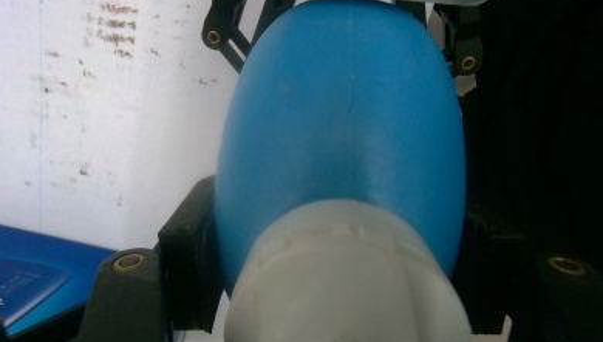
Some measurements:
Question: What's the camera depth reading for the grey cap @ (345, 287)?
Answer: 4.9 cm, roughly.

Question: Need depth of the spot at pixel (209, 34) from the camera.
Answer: Roughly 13.3 cm from the viewpoint.

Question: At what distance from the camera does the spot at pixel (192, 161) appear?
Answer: It's roughly 30.3 cm from the lens.

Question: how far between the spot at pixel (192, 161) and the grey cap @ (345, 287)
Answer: 27.6 cm or so.

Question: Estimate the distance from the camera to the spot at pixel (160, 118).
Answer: Roughly 29.0 cm from the viewpoint.

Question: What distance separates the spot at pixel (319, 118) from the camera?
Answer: About 6.6 cm.

